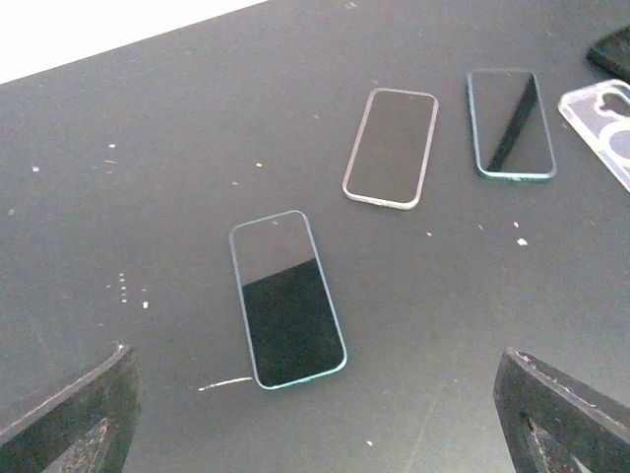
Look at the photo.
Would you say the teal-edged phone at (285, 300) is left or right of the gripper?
left
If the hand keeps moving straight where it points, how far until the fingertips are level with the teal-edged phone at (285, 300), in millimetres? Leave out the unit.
198
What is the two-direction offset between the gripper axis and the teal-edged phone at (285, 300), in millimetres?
left by 29, down by 114
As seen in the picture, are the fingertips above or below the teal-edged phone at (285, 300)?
below
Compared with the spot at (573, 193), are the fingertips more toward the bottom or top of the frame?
bottom
